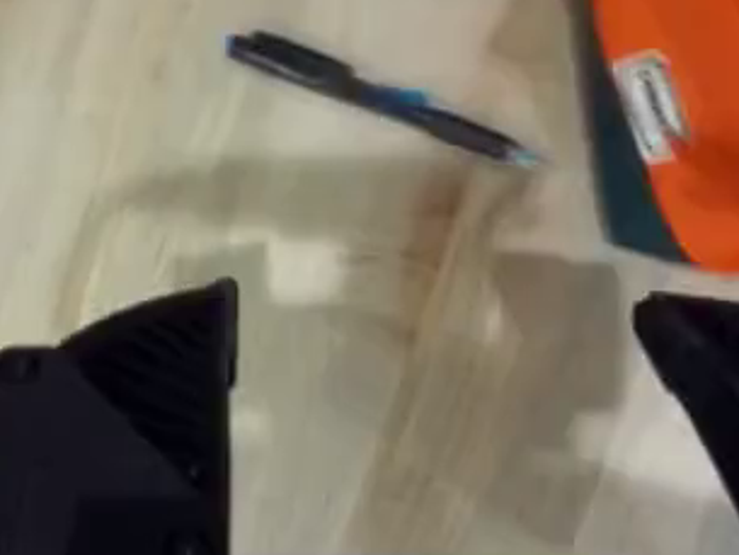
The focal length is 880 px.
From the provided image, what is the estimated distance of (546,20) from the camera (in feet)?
1.279

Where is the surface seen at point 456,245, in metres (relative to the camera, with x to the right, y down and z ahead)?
(0.037, -0.014, 0.391)

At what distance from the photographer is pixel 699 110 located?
1.091 ft

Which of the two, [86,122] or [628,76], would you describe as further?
[86,122]

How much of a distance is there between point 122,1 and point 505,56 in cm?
17.1

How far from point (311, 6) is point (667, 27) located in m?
0.144

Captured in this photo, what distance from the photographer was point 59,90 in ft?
1.269

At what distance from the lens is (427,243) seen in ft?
1.283

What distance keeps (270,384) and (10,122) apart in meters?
0.169

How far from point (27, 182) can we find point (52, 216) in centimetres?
2.0

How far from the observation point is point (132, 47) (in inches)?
15.24

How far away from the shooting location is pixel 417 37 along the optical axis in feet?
1.277

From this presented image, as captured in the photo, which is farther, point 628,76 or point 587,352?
point 587,352

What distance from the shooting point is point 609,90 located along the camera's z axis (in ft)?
1.229

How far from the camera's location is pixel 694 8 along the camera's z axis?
32.7 cm

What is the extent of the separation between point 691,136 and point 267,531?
0.773 ft

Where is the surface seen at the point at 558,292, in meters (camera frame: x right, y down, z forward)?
(0.079, 0.006, 0.393)

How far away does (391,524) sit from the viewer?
39.4 cm

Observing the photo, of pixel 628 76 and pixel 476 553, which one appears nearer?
pixel 628 76

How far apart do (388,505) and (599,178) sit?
0.166 metres

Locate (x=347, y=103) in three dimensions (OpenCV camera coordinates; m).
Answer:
(-0.010, -0.076, 0.387)
